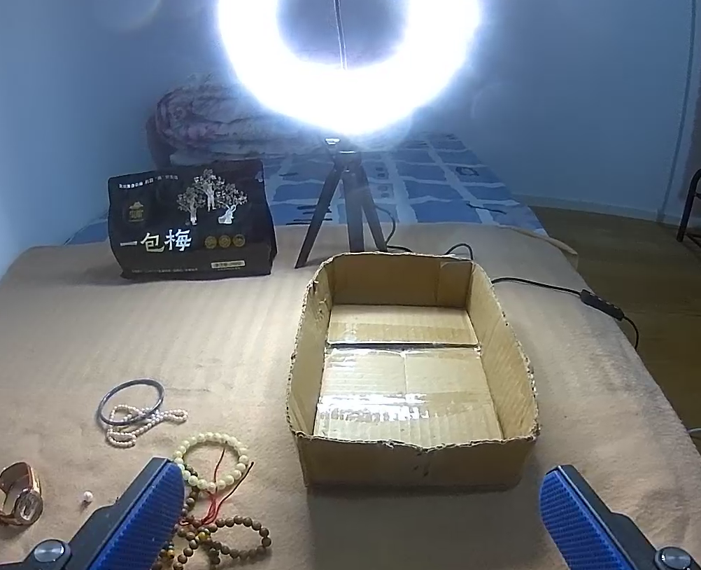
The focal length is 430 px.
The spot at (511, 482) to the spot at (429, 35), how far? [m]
0.435 metres

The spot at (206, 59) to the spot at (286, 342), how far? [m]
1.429 metres

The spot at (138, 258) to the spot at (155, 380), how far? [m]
0.236 metres

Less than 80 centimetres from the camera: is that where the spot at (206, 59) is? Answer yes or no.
no

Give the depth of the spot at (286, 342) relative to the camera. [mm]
447 millimetres

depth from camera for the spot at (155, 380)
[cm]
39.5 centimetres

